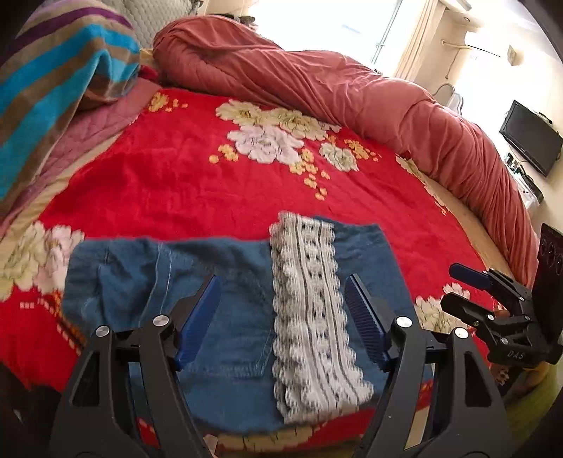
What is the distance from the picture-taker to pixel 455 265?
0.585 ft

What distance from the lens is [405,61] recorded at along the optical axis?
6.428 ft

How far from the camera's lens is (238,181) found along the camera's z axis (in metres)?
0.31

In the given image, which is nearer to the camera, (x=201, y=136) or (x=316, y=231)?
(x=316, y=231)

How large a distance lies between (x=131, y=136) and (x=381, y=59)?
3.62 metres

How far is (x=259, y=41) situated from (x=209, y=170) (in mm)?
663

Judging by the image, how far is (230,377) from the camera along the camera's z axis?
129 millimetres

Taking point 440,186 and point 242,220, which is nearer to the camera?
point 242,220

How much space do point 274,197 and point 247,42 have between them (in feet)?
2.22

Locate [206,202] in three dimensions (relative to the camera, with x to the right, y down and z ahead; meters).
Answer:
(-0.097, -0.029, 0.270)

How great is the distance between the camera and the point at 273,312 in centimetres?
18.1

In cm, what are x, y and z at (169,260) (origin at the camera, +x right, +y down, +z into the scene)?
(-9.3, 3.1, 16.3)

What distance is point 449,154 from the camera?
60.3 cm

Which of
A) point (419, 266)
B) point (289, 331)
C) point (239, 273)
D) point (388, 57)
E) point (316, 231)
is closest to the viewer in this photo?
point (289, 331)

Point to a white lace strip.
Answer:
[310, 317]

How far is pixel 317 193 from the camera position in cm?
35.1

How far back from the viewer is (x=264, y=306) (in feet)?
0.61
